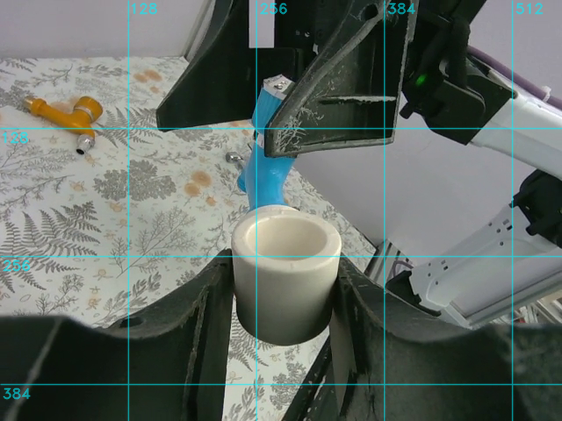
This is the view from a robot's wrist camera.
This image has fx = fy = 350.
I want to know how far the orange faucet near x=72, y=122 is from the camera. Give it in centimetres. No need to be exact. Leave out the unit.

53

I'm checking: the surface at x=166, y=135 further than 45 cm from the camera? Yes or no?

yes

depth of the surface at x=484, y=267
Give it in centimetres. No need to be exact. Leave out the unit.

47

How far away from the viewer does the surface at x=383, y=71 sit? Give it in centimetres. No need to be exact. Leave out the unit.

18

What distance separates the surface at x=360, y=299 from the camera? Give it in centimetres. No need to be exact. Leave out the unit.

9

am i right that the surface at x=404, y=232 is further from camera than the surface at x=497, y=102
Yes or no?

yes

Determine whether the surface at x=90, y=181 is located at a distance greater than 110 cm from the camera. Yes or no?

no

